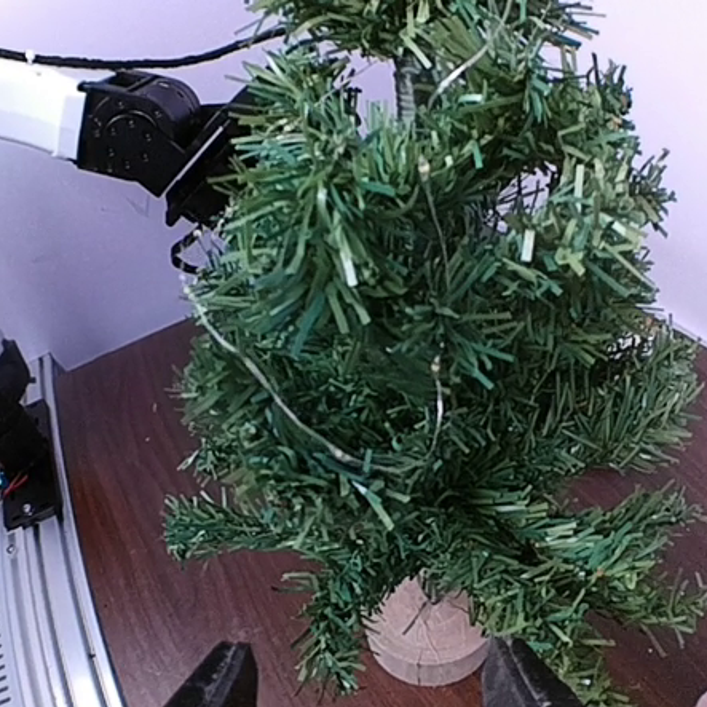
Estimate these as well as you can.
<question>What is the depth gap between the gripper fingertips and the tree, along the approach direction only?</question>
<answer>6 cm</answer>
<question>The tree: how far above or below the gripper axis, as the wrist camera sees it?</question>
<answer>4 cm up</answer>
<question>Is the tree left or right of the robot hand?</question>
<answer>right</answer>
